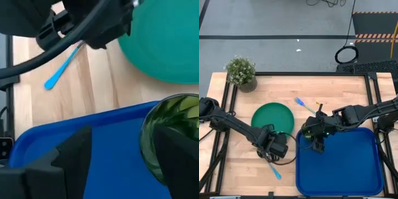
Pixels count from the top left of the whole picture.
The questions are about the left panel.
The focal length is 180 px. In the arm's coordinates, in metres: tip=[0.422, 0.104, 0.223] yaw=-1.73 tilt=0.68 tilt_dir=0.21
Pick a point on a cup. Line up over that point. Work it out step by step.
Cup: at (198, 133)
Where the gripper would land: (135, 137)
Offset right in the picture ≈ 0.062 m
Offset up in the picture ≈ 0.006 m
Picture right, in the arm's axes = (cos(yaw), sin(yaw)) = (cos(-1.73), sin(-1.73)) = (-0.159, -0.987)
Picture up, in the arm's axes = (-sin(yaw), cos(yaw)) = (0.987, -0.159)
Move = offset right * picture right + offset up * picture up = 0.062 * (-0.159, -0.987) + 0.006 * (0.987, -0.159) = (-0.004, -0.062) m
Goal = tip + move = (0.422, 0.104) + (-0.004, -0.062) = (0.418, 0.042) m
Length of the move = sqrt((-0.004)^2 + (-0.062)^2) = 0.062 m
Lined up before moving (within 0.02 m)? 0.062 >= 0.02, so no
